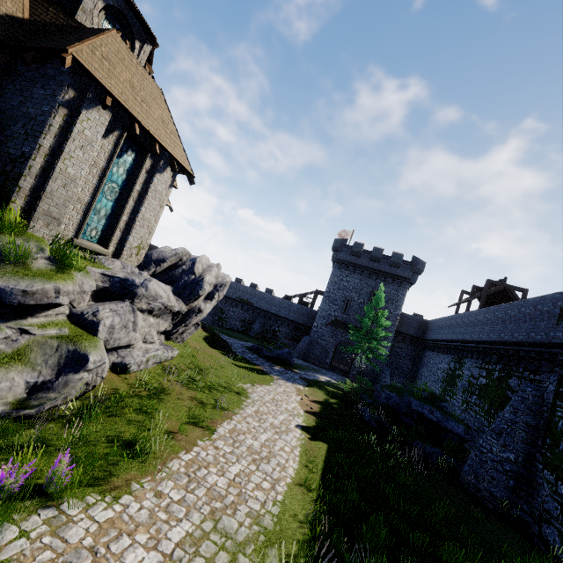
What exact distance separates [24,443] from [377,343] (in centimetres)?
2595

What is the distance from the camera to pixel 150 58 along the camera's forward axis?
16266 millimetres

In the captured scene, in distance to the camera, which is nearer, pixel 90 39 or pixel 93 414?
pixel 93 414

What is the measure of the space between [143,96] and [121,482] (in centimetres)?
1417

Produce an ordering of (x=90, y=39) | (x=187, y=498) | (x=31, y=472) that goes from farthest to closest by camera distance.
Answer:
(x=90, y=39) → (x=187, y=498) → (x=31, y=472)

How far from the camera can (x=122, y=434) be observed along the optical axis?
7.72 metres

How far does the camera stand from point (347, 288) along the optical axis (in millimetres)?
37594

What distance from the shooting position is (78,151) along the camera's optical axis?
9.93m

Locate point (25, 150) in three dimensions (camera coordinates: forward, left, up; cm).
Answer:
(901, 818, 418)

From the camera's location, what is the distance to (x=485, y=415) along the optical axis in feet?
56.3

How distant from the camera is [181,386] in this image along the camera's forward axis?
39.2 feet

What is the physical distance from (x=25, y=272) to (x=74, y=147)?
504cm

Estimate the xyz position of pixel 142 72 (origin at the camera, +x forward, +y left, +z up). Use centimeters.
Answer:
(1280, 634, 950)

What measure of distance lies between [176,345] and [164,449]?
30.0 feet

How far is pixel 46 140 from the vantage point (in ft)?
29.9

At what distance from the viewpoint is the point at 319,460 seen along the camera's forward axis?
10891 mm

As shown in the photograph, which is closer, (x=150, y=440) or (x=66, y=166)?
(x=150, y=440)

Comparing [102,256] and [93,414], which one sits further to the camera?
[102,256]

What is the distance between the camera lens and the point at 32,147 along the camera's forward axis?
29.4 ft

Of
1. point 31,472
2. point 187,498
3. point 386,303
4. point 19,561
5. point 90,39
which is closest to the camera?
point 19,561

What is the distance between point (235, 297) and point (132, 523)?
39581mm

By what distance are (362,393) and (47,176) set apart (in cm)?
2237

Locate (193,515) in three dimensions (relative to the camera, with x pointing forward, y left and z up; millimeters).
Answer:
(6070, 1887, -5036)
